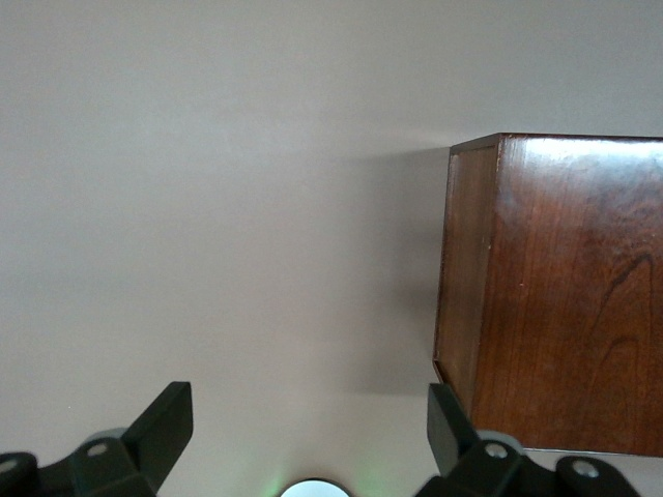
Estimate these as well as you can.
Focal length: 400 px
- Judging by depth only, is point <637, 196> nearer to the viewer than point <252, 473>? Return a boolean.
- True
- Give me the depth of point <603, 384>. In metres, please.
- 0.429 m
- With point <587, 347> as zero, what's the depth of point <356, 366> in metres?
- 0.246 m
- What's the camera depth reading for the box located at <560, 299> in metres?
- 0.415 m
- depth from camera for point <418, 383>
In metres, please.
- 0.669 m
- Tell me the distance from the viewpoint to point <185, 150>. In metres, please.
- 0.616 m
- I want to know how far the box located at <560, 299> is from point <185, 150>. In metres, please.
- 0.546 m
